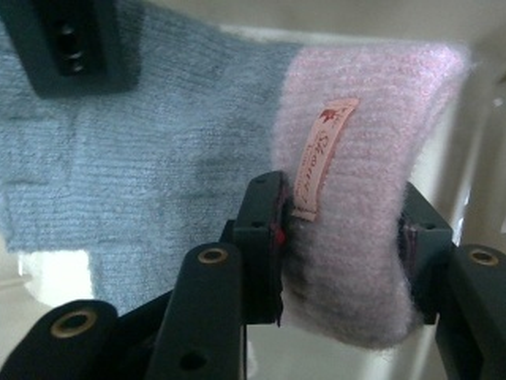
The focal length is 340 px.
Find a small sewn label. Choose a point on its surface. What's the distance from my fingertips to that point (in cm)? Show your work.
Where the fingertips would meet: at (325, 213), depth: about 11.4 cm
Small sewn label: at (331, 121), depth: about 9.4 cm
Ahead = object depth - fingertip depth = 9.4 - 11.4 = -2.0 cm
Right of the fingertips: about 0.0 cm
Down from the fingertips: about -2.6 cm
Distance = sqrt(ahead^2 + right^2 + down^2) = sqrt((-2.0)^2 + 0.0^2 + (-2.6)^2) = 3.3 cm
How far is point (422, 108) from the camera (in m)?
0.08
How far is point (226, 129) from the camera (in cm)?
12.1
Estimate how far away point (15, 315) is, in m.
0.19
